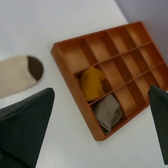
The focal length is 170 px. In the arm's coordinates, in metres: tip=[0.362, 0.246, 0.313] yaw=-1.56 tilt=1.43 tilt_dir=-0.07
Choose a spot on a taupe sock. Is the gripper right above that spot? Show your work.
Taupe sock: pixel (108, 112)
Spot straight below the gripper: (46, 135)
Offset right in the image: about 0.132 m
Offset up in the image: about 0.057 m
Image right, in the arm's axes = (cos(yaw), sin(yaw)) = (cos(-1.56), sin(-1.56)) = (0.011, -1.000)
Image up, in the arm's axes = (-sin(yaw), cos(yaw)) = (1.000, 0.011)
Move = offset right * image right + offset up * image up = 0.132 * (0.011, -1.000) + 0.057 * (1.000, 0.011) = (0.058, -0.131) m
Target = tip + move = (0.362, 0.246) + (0.058, -0.131) = (0.420, 0.115) m
Length of the move = sqrt(0.058^2 + (-0.131)^2) = 0.143 m
Lined up (within 0.02 m)? 0.143 >= 0.02, so no
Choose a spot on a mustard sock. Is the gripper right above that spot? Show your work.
Mustard sock: pixel (90, 83)
Spot straight below the gripper: (46, 135)
Offset right in the image: about 0.078 m
Offset up in the image: about 0.122 m
Image right, in the arm's axes = (cos(yaw), sin(yaw)) = (cos(-1.56), sin(-1.56)) = (0.011, -1.000)
Image up, in the arm's axes = (-sin(yaw), cos(yaw)) = (1.000, 0.011)
Move = offset right * image right + offset up * image up = 0.078 * (0.011, -1.000) + 0.122 * (1.000, 0.011) = (0.123, -0.077) m
Target = tip + move = (0.362, 0.246) + (0.123, -0.077) = (0.485, 0.169) m
Length of the move = sqrt(0.123^2 + (-0.077)^2) = 0.145 m
Lined up (within 0.02 m)? 0.145 >= 0.02, so no
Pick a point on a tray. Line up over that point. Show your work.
Tray: pixel (67, 43)
Spot straight below the gripper: (46, 135)
Offset right in the image: about 0.006 m
Offset up in the image: about 0.225 m
Image right, in the arm's axes = (cos(yaw), sin(yaw)) = (cos(-1.56), sin(-1.56)) = (0.011, -1.000)
Image up, in the arm's axes = (-sin(yaw), cos(yaw)) = (1.000, 0.011)
Move = offset right * image right + offset up * image up = 0.006 * (0.011, -1.000) + 0.225 * (1.000, 0.011) = (0.225, -0.004) m
Target = tip + move = (0.362, 0.246) + (0.225, -0.004) = (0.587, 0.242) m
Length of the move = sqrt(0.225^2 + (-0.004)^2) = 0.225 m
Lined up before moving (within 0.02 m)? 0.225 >= 0.02, so no
